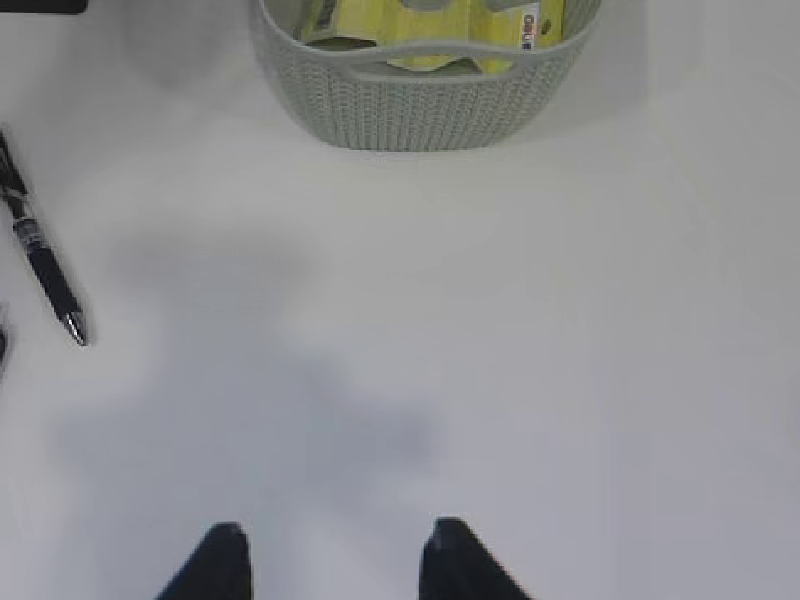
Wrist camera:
Hey, is the hand aimed at the basket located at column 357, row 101 to within about 1 centimetre?
Answer:
no
The gripper tips — how far from the yellow waste paper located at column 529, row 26? I need it in centimeters. A rough figure will do.
Answer:
Around 39 centimetres to the yellow waste paper.
If the hand keeps moving straight where it points, how far until the fingertips are level with the basket? I need it in centimeters. A rough figure will do.
Answer:
Around 29 centimetres to go.
